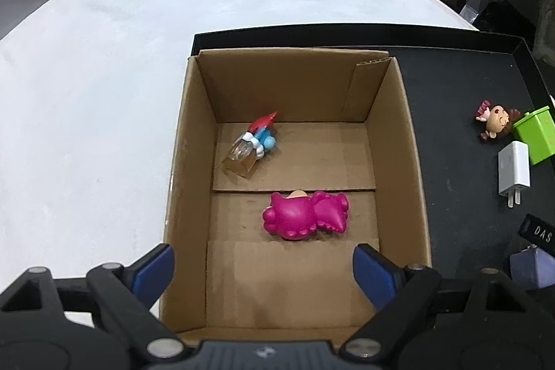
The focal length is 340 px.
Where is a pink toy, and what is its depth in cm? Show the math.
Location: (294, 217)
Opposite edges: (262, 215), (347, 215)
Size in pixels = 347 − 262 = 85 px
Real size ≈ 6.5 cm
Depth = focal length × real size / size in pixels = 340 × 6.5 / 85 = 26.0 cm
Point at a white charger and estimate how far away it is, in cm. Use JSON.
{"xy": [514, 172], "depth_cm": 26.0}
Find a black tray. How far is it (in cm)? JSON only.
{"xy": [451, 69], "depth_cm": 33.9}
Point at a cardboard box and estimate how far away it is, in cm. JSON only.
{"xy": [241, 282], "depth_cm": 25.8}
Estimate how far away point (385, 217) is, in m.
0.26
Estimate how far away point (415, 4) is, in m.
0.39
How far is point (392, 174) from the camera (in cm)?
24.4
